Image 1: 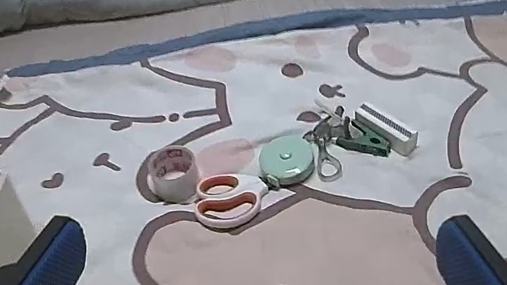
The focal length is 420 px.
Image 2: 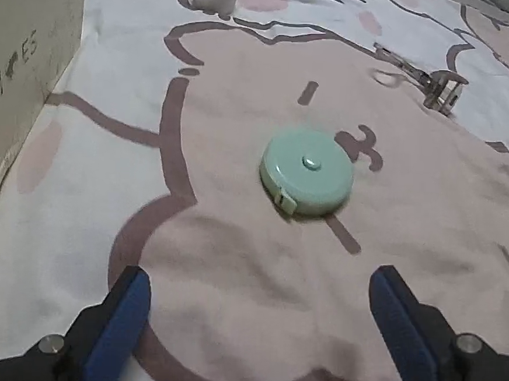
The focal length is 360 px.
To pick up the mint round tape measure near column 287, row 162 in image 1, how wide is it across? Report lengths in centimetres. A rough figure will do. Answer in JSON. {"estimate_cm": 5}
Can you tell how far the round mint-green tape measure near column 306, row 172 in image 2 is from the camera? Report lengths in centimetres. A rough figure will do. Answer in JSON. {"estimate_cm": 18}
